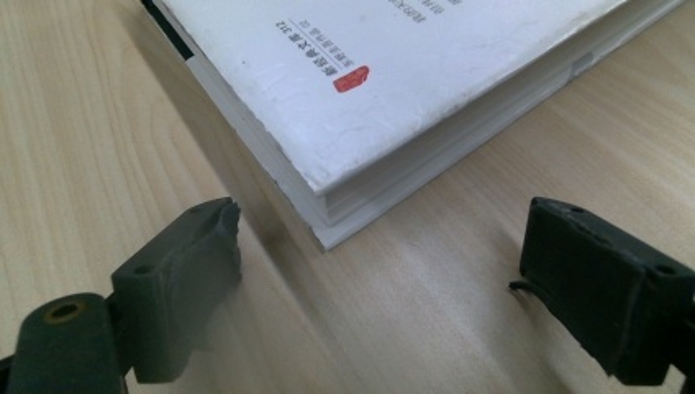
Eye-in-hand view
[request] Please determine how far apart the spot at (x=499, y=28) and the spot at (x=667, y=102) are.
Options: 1.1 cm | 4.3 cm | 8.4 cm | 2.2 cm
[reply] 8.4 cm
[request] Please determine how far apart the spot at (x=640, y=41) and the spot at (x=197, y=342) are.
Options: 32.8 cm | 19.7 cm
[reply] 19.7 cm
[request] Please determine how far apart the spot at (x=607, y=240) and the spot at (x=618, y=304) are.
[reply] 1.1 cm
[request] Which one is less deep in the scene, the spot at (x=640, y=41) or the spot at (x=526, y=176)?
Options: the spot at (x=526, y=176) | the spot at (x=640, y=41)
[reply] the spot at (x=526, y=176)
[request] what depth is the spot at (x=197, y=342) at
Options: 33.9 cm | 17.6 cm | 9.1 cm
[reply] 9.1 cm
